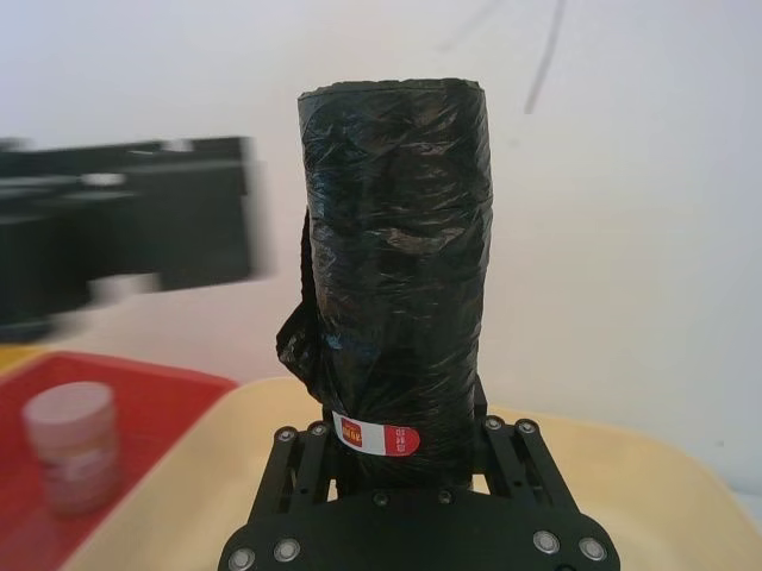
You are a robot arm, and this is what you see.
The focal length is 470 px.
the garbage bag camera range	10.7 centimeters
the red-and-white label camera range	12.8 centimeters
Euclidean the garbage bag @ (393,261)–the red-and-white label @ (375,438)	5.2 centimeters
